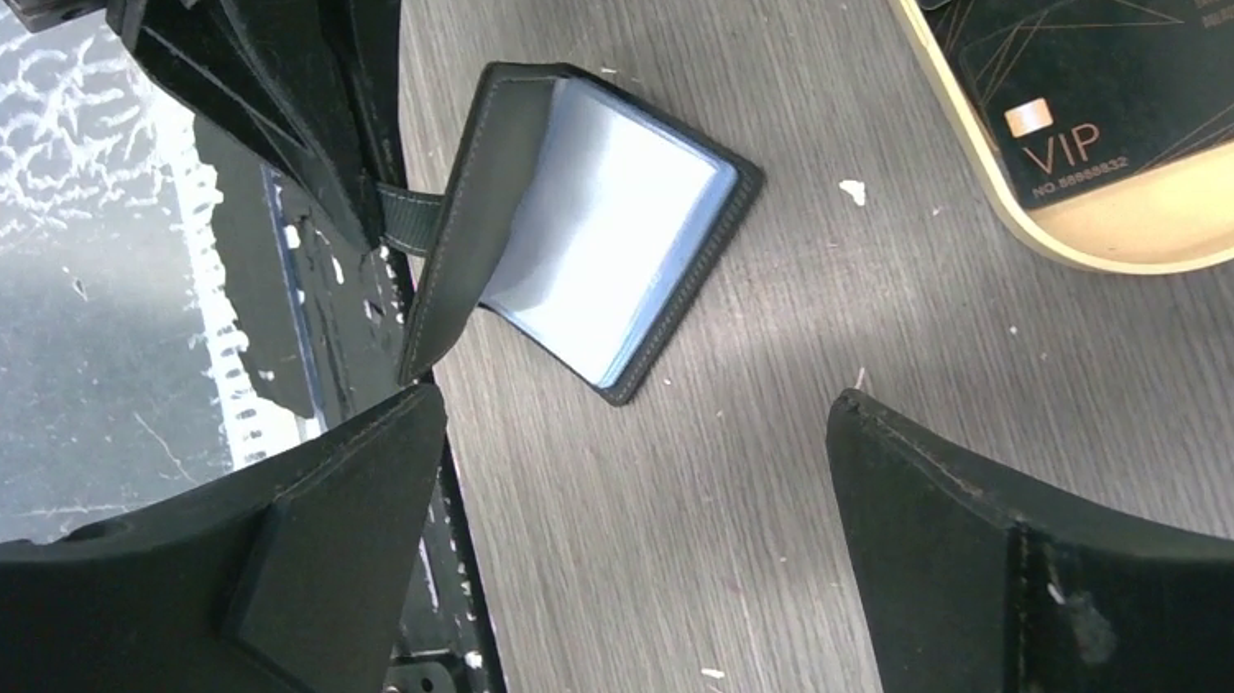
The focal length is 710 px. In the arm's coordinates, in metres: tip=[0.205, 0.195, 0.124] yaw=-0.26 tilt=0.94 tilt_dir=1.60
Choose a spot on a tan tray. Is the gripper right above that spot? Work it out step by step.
Tan tray: at (1206, 209)
Spot straight below the gripper: (750, 371)
Error right in the picture ≈ 0.134 m
Error up in the picture ≈ 0.050 m
Picture right, in the arm's axes = (cos(yaw), sin(yaw)) = (cos(-0.26), sin(-0.26)) = (0.966, -0.257)
Picture up, in the arm's axes = (-sin(yaw), cos(yaw)) = (0.257, 0.966)
Move = error right × picture right + error up × picture up = 0.134 × (0.966, -0.257) + 0.050 × (0.257, 0.966) = (0.142, 0.014) m
Target = tip + move = (0.205, 0.195) + (0.142, 0.014) = (0.347, 0.209) m
Distance to move = √(0.142² + 0.014²) = 0.143 m
Lined up (within 0.02 m)? 0.143 ≥ 0.02, so no
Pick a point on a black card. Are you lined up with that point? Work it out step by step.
Black card: at (1187, 55)
Spot straight below the gripper: (750, 371)
Error right in the picture ≈ 0.128 m
Error up in the picture ≈ 0.092 m
Picture right, in the arm's axes = (cos(yaw), sin(yaw)) = (cos(-0.26), sin(-0.26)) = (0.966, -0.257)
Picture up, in the arm's axes = (-sin(yaw), cos(yaw)) = (0.257, 0.966)
Move = error right × picture right + error up × picture up = 0.128 × (0.966, -0.257) + 0.092 × (0.257, 0.966) = (0.147, 0.056) m
Target = tip + move = (0.205, 0.195) + (0.147, 0.056) = (0.352, 0.251) m
Distance to move = √(0.147² + 0.056²) = 0.157 m
Lined up (within 0.02 m)? 0.157 ≥ 0.02, so no
